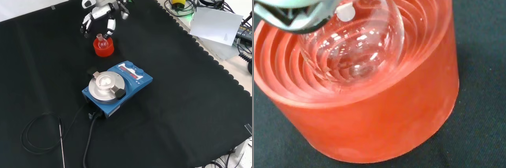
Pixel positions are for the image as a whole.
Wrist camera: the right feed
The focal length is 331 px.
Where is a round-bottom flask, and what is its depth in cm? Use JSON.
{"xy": [355, 41], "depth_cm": 14.7}
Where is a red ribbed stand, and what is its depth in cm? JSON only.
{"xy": [366, 106], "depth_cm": 12.7}
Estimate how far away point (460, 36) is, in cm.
19.2
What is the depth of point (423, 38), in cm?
14.1
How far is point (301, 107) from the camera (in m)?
0.131
